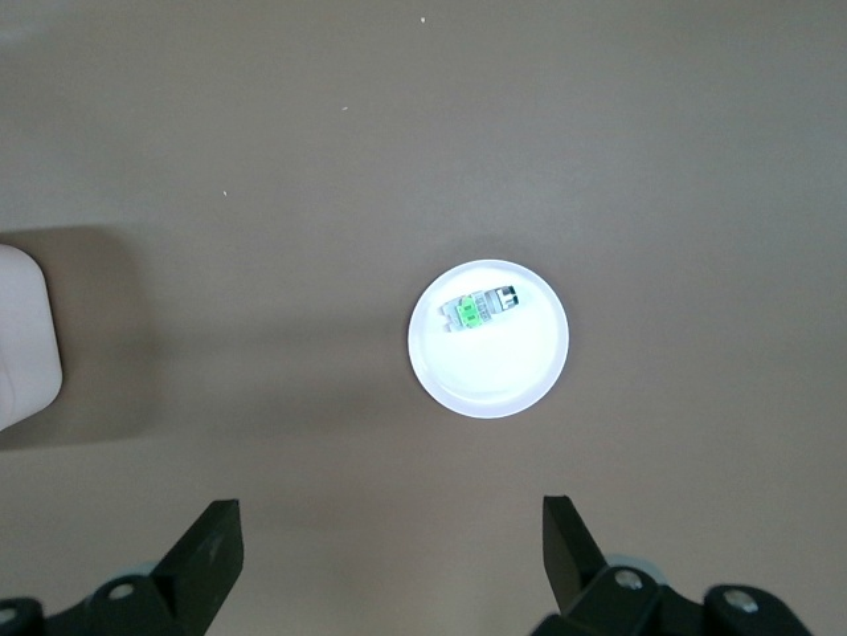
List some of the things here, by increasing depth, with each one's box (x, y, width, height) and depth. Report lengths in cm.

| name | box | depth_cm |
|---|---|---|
| white plastic container | [0, 245, 62, 184] | 53.7 |
| green clear plastic connector | [441, 286, 78, 45] | 57.2 |
| white round plate | [408, 260, 161, 159] | 60.7 |

